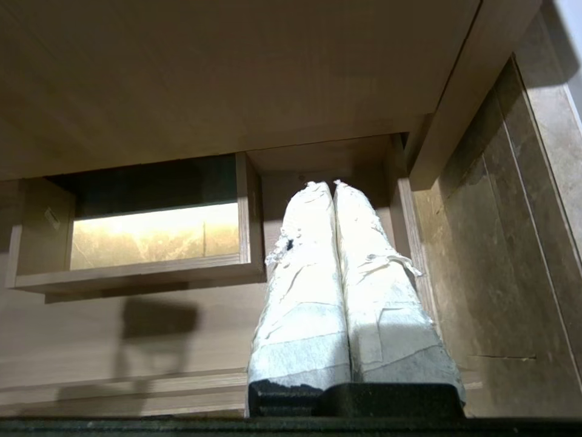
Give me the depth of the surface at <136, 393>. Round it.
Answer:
Maybe 0.59m.
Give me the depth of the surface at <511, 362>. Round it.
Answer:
Maybe 0.56m.
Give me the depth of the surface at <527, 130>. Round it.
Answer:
Maybe 0.46m.
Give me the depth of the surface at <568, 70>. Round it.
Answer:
Maybe 0.45m.
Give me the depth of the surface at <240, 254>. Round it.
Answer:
Maybe 0.64m.
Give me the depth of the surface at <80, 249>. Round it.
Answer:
Maybe 0.83m.
